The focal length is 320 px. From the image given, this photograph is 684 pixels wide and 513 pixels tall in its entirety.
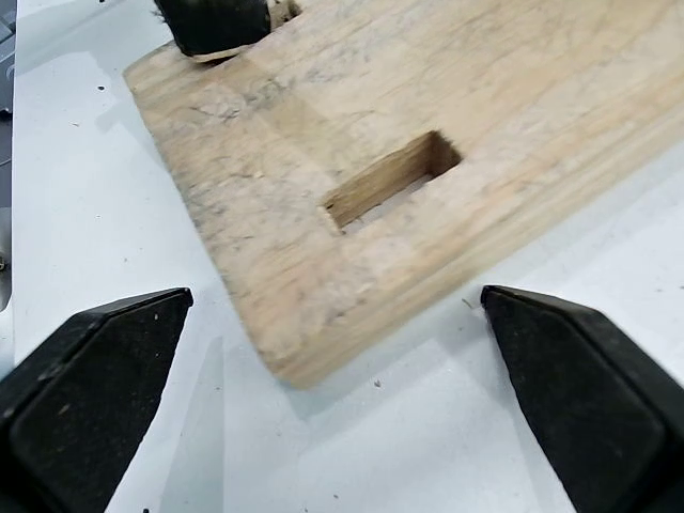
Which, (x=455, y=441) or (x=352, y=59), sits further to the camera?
(x=352, y=59)

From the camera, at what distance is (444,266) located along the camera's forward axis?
79 mm

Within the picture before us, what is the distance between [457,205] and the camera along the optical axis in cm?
7.6

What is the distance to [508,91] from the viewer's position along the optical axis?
87mm

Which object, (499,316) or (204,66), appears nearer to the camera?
(499,316)

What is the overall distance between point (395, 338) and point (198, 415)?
0.06 m

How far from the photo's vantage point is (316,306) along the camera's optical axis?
0.07 meters

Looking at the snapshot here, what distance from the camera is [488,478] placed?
0.08m

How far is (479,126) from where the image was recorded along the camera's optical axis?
8.4 centimetres

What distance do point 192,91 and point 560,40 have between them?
0.12 meters

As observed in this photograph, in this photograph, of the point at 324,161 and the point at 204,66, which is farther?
the point at 204,66

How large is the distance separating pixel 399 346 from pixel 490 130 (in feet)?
0.20

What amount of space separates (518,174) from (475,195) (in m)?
0.01

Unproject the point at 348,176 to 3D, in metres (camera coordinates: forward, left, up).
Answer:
(0.087, -0.003, 0.027)

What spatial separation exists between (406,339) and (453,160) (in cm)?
5.1

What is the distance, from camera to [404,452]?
3.24 inches

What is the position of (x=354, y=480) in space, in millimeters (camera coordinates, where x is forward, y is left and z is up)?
(82, -4, -51)

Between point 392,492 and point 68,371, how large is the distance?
0.241ft

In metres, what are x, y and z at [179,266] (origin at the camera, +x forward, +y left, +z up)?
(0.117, 0.058, 0.004)

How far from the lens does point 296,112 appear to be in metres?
0.10

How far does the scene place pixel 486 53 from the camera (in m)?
0.10
